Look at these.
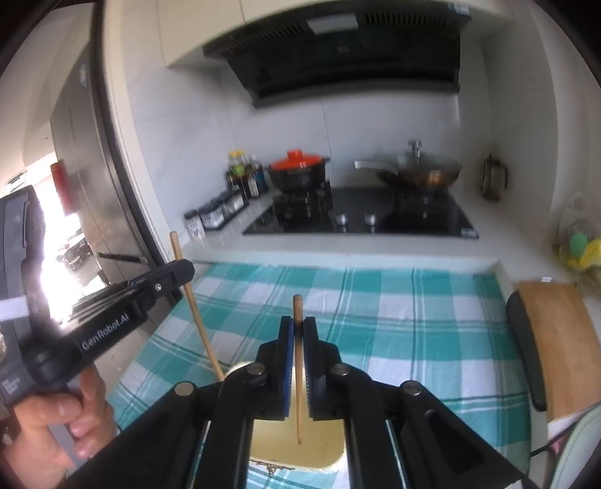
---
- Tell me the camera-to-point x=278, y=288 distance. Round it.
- 23 inches
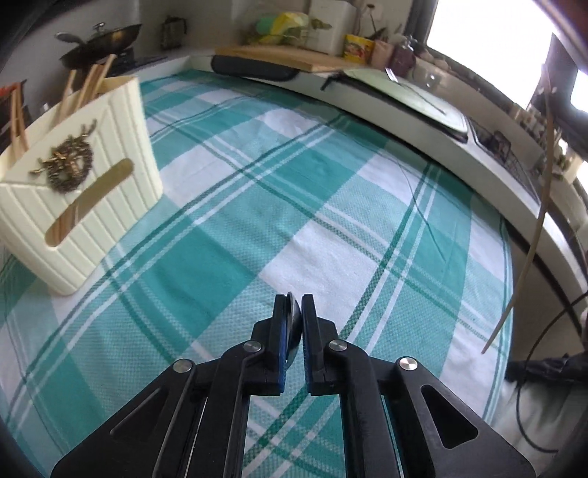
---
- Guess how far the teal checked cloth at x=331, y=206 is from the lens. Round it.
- 9 inches
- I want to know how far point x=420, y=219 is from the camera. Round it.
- 9 inches
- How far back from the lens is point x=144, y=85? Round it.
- 15 inches
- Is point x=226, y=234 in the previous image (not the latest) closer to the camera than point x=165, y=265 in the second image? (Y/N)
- N
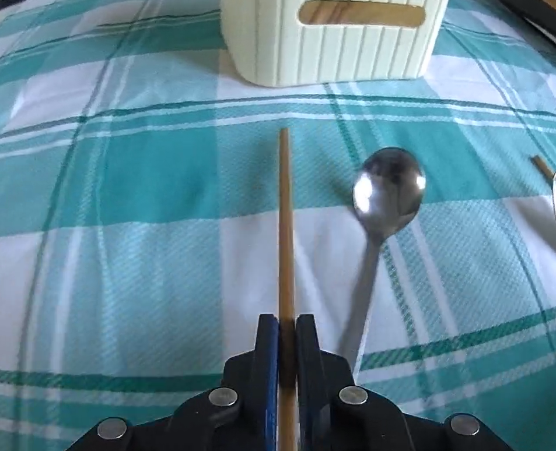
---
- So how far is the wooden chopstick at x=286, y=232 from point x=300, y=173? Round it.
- 2 inches
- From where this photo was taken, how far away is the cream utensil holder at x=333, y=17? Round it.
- 8 inches
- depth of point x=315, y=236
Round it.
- 7 inches
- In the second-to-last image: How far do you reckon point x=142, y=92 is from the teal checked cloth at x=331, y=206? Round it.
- 22 inches
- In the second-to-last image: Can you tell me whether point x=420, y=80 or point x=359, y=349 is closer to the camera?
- Point x=359, y=349
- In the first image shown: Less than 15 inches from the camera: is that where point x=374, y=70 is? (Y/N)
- N
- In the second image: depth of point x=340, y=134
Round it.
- 12 inches
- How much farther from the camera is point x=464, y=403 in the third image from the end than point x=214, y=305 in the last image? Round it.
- 4 inches
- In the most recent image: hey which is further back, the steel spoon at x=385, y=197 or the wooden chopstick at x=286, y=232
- The steel spoon
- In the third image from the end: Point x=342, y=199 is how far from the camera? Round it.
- 35 inches
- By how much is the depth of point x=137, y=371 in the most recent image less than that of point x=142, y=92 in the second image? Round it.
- 10 inches
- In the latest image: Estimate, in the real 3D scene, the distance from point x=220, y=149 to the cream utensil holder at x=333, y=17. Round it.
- 4 inches
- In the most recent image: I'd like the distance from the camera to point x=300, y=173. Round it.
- 7 inches
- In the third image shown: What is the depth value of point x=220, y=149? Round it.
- 8 inches
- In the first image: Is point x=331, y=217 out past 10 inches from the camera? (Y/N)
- Y
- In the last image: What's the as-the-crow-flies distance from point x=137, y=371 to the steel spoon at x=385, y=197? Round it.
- 5 inches
